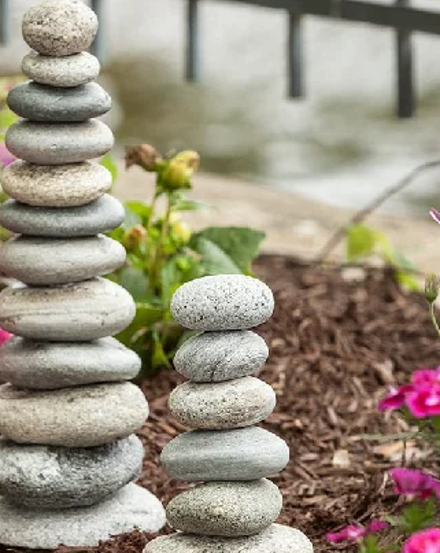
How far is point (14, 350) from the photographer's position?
2915mm

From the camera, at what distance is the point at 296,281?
4096 millimetres

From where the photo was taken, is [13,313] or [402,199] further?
[402,199]

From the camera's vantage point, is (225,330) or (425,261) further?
(425,261)

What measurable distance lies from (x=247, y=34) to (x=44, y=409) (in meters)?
4.87

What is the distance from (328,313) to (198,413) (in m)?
1.55

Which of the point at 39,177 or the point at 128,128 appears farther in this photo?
the point at 128,128

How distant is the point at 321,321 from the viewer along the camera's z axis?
379cm

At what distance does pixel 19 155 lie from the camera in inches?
113

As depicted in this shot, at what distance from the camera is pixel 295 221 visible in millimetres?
4718

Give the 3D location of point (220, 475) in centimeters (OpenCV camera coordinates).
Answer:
(0, 27, 234)

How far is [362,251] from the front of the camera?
13.5 feet

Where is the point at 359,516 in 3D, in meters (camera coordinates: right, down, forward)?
(0.24, 0.41, 2.94)

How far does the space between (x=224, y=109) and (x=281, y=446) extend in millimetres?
4121

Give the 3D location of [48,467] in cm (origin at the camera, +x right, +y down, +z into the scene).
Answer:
(-29, 32, 287)

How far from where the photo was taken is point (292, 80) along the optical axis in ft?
16.6

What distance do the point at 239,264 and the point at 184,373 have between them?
125 centimetres

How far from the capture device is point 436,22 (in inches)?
184

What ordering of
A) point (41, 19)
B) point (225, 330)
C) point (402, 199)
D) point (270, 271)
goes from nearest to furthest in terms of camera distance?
point (225, 330), point (41, 19), point (270, 271), point (402, 199)

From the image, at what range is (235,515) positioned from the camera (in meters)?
2.31

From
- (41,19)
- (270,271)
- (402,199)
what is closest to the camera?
(41,19)

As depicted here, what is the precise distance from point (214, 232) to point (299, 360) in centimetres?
33

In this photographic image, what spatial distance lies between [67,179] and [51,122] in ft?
0.36
